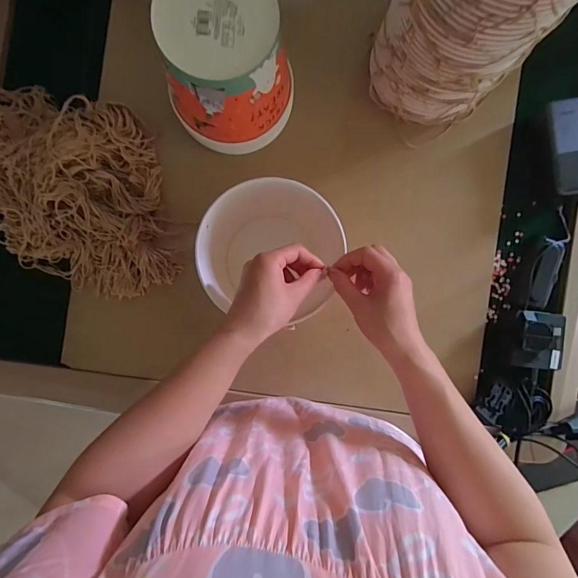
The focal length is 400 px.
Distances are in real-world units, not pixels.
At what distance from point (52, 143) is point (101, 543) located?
1.422 ft

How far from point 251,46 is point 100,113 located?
220 millimetres

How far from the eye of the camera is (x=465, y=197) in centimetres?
55.8

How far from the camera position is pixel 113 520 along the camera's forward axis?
297 millimetres

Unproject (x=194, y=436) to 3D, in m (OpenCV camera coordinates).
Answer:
(-0.088, 0.137, 0.368)

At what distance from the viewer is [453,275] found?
0.564m

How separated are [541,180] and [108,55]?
0.640 meters

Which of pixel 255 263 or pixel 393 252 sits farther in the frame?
pixel 393 252

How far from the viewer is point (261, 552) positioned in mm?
251

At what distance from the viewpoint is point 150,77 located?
0.569m

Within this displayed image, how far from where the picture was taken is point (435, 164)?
0.564 m

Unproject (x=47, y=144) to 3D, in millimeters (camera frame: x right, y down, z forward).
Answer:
(-289, -174, 478)

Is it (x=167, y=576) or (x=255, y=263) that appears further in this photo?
(x=255, y=263)

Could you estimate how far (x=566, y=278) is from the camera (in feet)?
1.904

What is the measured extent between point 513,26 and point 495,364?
41.4 cm

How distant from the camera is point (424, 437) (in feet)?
1.282

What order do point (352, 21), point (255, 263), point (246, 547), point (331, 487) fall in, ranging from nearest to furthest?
1. point (246, 547)
2. point (331, 487)
3. point (255, 263)
4. point (352, 21)

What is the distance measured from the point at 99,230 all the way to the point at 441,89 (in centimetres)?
46.3

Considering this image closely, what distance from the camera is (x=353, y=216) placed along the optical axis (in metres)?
0.577

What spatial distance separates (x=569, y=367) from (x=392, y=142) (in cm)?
41.8

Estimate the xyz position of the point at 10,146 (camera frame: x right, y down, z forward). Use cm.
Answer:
(-34.7, -17.9, 49.8)

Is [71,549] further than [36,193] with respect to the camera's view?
No

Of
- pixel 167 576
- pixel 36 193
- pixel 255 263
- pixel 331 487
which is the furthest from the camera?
pixel 36 193
